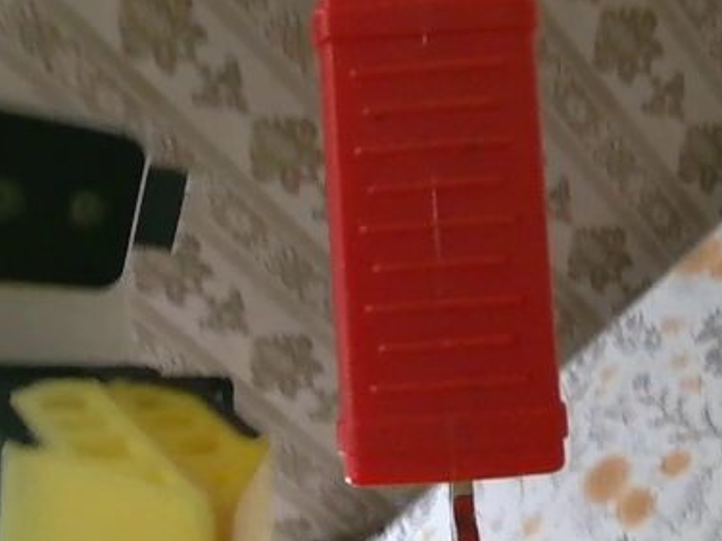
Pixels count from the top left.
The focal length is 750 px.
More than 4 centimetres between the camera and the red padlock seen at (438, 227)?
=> yes
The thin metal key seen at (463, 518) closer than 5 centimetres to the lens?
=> no
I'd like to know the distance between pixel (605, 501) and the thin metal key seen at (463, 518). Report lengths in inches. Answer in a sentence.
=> The distance of pixel (605, 501) from the thin metal key seen at (463, 518) is about 18.0 inches.
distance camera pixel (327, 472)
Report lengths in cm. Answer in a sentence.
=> Looking through the camera, pixel (327, 472) is about 74.2 centimetres away.
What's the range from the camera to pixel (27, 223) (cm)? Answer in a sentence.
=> The estimated depth of pixel (27, 223) from the camera is 18.3 centimetres.
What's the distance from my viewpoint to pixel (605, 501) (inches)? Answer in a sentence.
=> The camera is separated from pixel (605, 501) by 19.3 inches.
